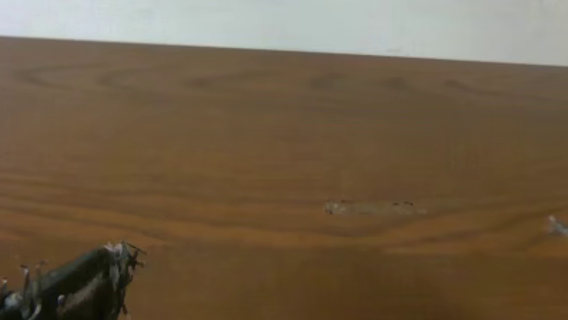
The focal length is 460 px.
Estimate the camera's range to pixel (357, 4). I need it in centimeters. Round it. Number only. 56
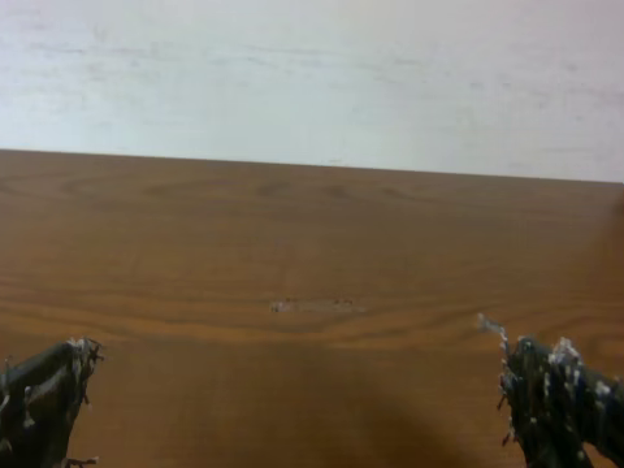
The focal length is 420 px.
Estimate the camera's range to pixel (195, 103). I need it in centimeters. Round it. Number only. 55
